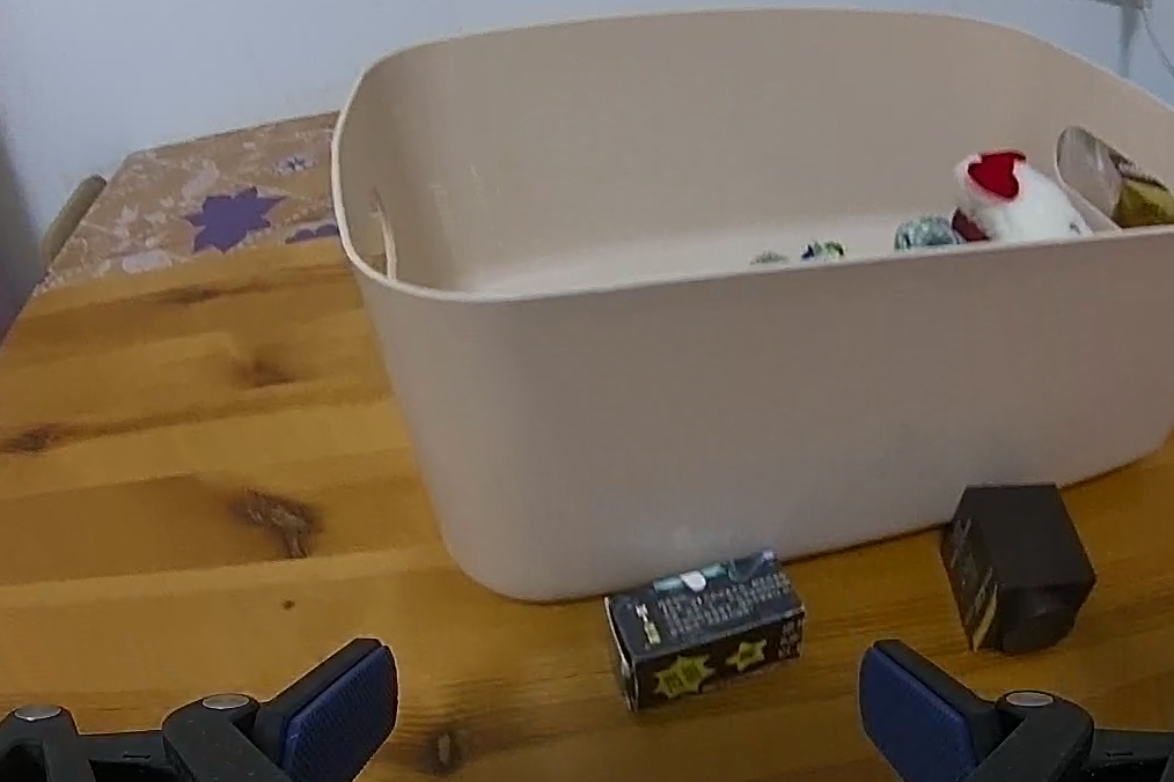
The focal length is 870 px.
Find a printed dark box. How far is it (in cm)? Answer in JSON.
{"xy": [706, 641], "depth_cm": 22.1}
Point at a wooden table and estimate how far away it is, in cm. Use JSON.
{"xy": [171, 500], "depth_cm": 29.1}
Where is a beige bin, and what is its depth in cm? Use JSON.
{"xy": [785, 396], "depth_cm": 20.0}
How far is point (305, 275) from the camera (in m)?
0.40
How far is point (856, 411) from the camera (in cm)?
21.0
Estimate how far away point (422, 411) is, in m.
0.20
